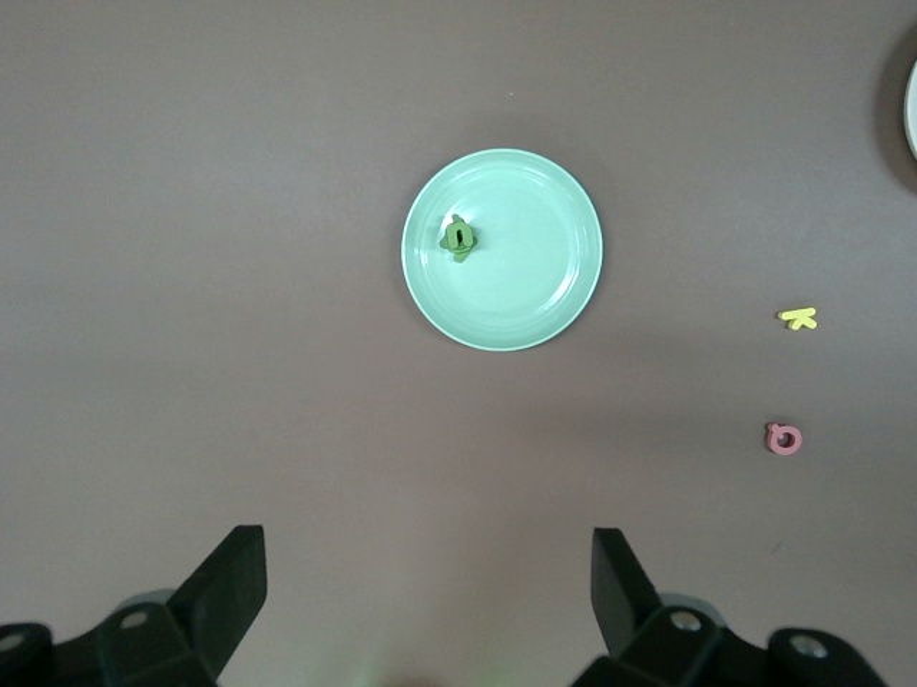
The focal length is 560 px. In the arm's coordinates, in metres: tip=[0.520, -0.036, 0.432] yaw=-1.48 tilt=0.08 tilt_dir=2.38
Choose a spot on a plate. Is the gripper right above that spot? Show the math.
Plate: pixel (529, 279)
Where the gripper would land: (477, 350)
Gap right in the image ≈ 0.055 m
Gap up in the image ≈ 0.075 m
Image right, in the arm's axes = (cos(yaw), sin(yaw)) = (cos(-1.48), sin(-1.48)) = (0.091, -0.996)
Image up, in the arm's axes = (-sin(yaw), cos(yaw)) = (0.996, 0.091)
Move = gap right × image right + gap up × image up = 0.055 × (0.091, -0.996) + 0.075 × (0.996, 0.091) = (0.080, -0.048) m
New position = tip + move = (0.520, -0.036) + (0.080, -0.048) = (0.600, -0.084) m
Length of the move = √(0.080² + (-0.048)²) = 0.093 m
Lined up (within 0.02 m)? 0.093 ≥ 0.02, so no
